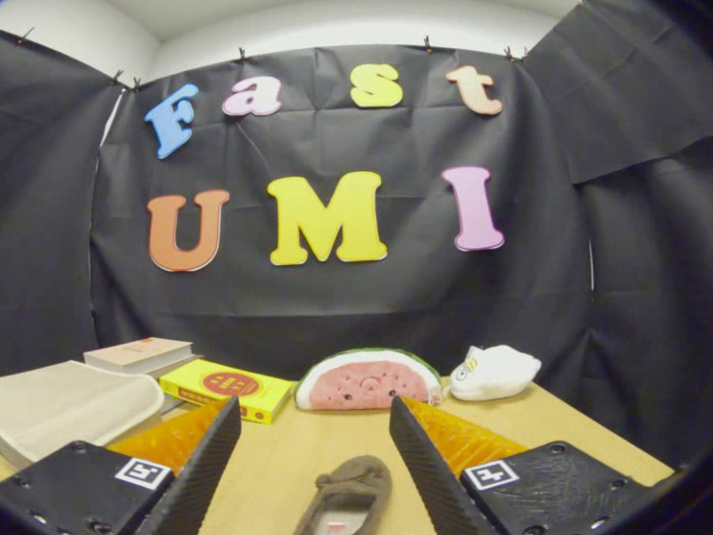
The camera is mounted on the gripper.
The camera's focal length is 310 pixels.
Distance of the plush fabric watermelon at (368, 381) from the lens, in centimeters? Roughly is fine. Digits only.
58

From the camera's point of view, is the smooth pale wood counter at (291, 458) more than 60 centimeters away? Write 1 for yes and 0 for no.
0

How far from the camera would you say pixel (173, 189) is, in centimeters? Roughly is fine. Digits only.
95

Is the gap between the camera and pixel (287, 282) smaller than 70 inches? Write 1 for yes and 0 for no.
1

